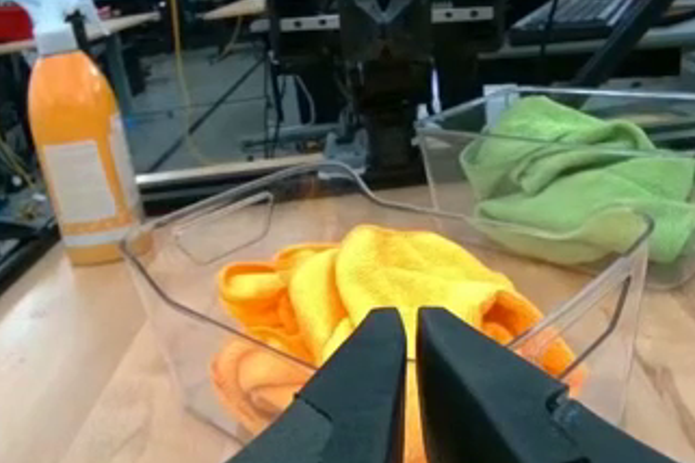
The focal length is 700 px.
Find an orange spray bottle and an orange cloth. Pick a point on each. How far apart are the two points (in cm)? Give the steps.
Orange spray bottle: at (72, 111), depth ≈ 62.0 cm
Orange cloth: at (299, 299), depth ≈ 35.4 cm
Gap in the image plane ≈ 26.0 cm
Depth gap = 62.0 − 35.4 = 26.6 cm
Straight-line distance = √(gap in the image plane² + depth gap²) = √(26.0² + 26.6²) = 37.2 cm
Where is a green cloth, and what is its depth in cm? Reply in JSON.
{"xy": [568, 172], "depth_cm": 53.5}
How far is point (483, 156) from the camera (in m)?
0.57
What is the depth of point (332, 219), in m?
0.70
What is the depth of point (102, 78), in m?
0.65
